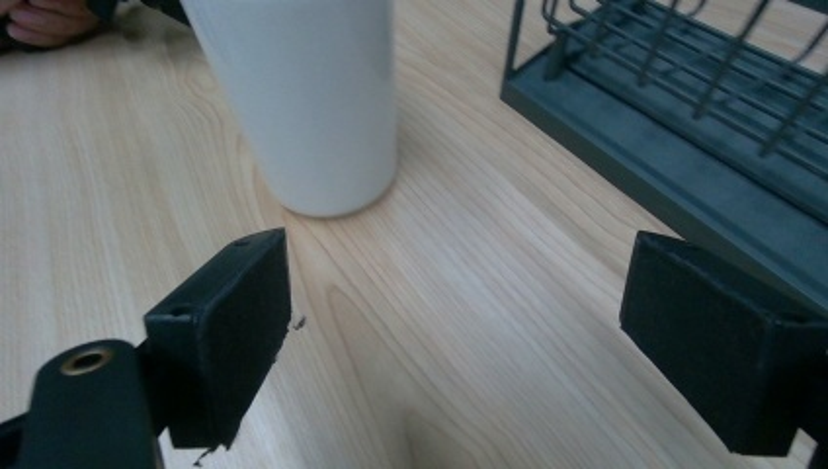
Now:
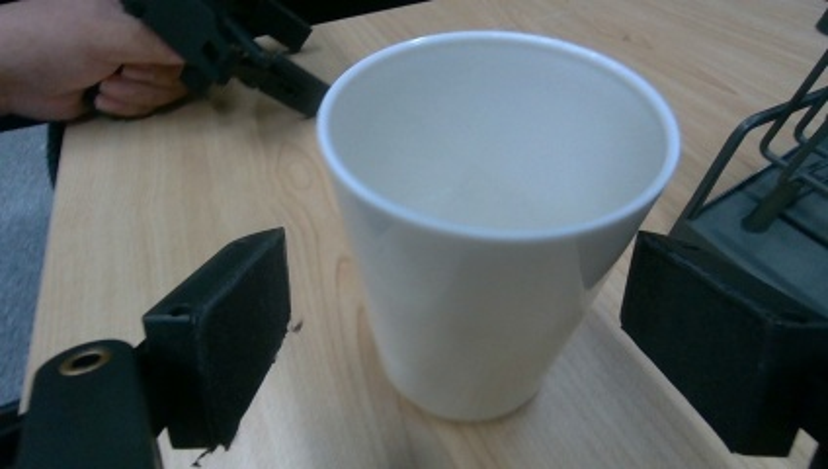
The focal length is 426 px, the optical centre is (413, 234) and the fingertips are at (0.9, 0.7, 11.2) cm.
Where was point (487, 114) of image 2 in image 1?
out of view
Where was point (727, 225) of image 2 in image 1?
[535, 81]
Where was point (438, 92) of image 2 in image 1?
out of view
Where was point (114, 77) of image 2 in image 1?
[22, 5]
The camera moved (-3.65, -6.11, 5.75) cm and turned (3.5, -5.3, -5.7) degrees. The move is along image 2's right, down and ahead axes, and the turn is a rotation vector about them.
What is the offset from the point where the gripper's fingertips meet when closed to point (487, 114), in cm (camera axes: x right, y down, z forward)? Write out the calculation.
Match in image 1: out of view, so can't triangulate
Depth: about 12.9 cm
Right of the camera = (x - centre x) * depth / focal length = (487 - 413) * 12.9 / 426 = 2.2 cm
Down from the camera = (y - centre y) * depth / focal length = (114 - 234) * 12.9 / 426 = -3.6 cm
From the fingertips = (right, down, depth) - fingertips = (2.2, -3.6, 12.9) - (0.9, 0.7, 11.2) = (1.3, -4.3, 1.7) cm
Between the fingers? no
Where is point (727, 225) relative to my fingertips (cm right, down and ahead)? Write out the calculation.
Match in image 1: (535, 81)
Lens distortion: small
Without the rotation = (535, 81) rotated by (-3.5, 5.3, 5.7) degrees = (590, 120)
Parallax in x = 590 - 727 = -137 px
Pixels from centre = 590 - 413 = 177 px
Depth = (focal length * move right - pixels from centre * move ahead) / parallax = (426 * (-3.65) - 177 * 5.75) / (-137) = (-1554.9 - 1017.75) / (-137) = -2572.65 / (-137) = 18.8 cm
Right of the camera = (x - centre x) * depth / focal length = (727 - 413) * 18.8 / 426 = 13.9 cm
Down from the camera = (y - centre y) * depth / focal length = (225 - 234) * 18.8 / 426 = -0.4 cm
From the fingertips = (right, down, depth) - fingertips = (13.9, -0.4, 18.8) - (0.9, 0.7, 11.2) = (13.0, -1.1, 7.6) cm
Between the fingers? no
